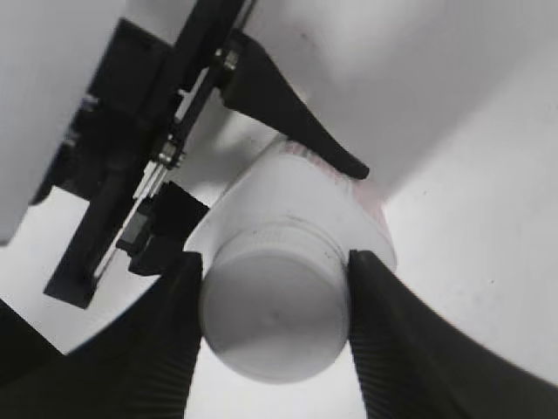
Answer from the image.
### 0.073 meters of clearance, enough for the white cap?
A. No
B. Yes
B.

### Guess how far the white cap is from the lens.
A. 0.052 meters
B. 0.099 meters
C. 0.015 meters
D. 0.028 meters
B.

